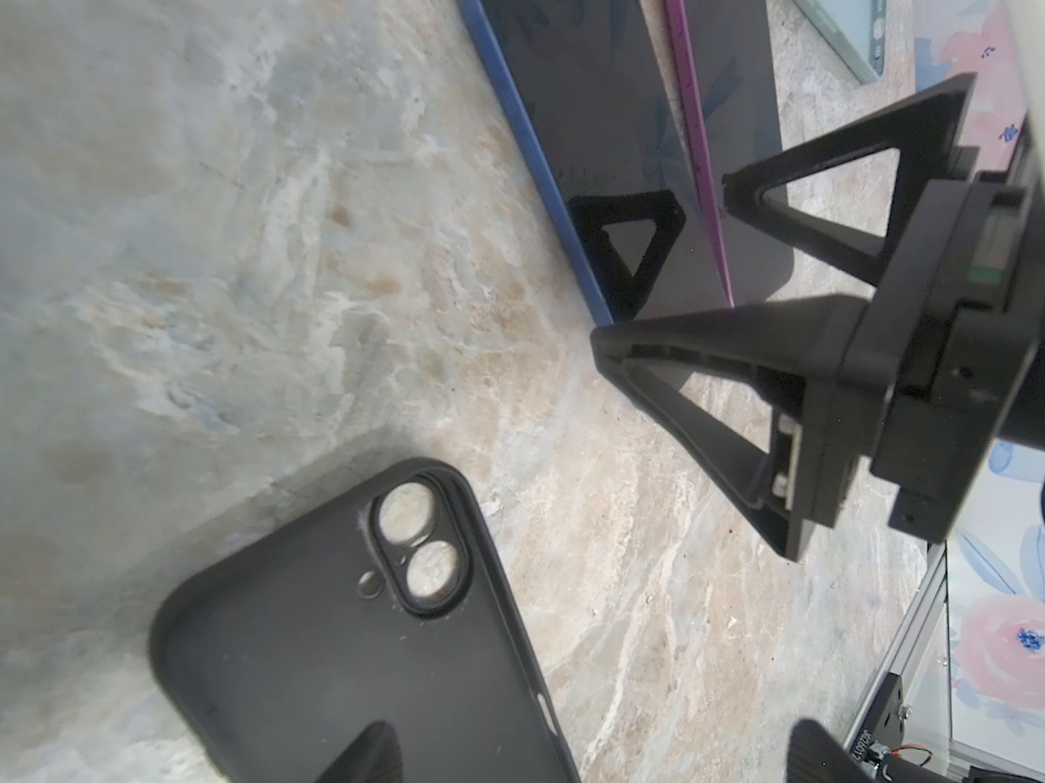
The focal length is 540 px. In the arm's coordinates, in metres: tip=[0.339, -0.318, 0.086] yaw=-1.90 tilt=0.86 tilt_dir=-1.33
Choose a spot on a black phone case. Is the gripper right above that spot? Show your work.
Black phone case: at (353, 697)
Spot straight below the gripper: (396, 633)
Offset right in the picture ≈ -0.012 m
Offset up in the picture ≈ -0.012 m
Picture right, in the arm's axes = (cos(yaw), sin(yaw)) = (cos(-1.90), sin(-1.90)) = (-0.323, -0.946)
Picture up, in the arm's axes = (-sin(yaw), cos(yaw)) = (0.946, -0.323)
Move = offset right × picture right + offset up × picture up = -0.012 × (-0.323, -0.946) + (-0.012) × (0.946, -0.323) = (-0.007, 0.015) m
Goal = tip + move = (0.339, -0.318) + (-0.007, 0.015) = (0.332, -0.303) m
Length of the move = √((-0.007)² + 0.015²) = 0.017 m
Lined up (within 0.02 m)? 0.017 < 0.02, so yes
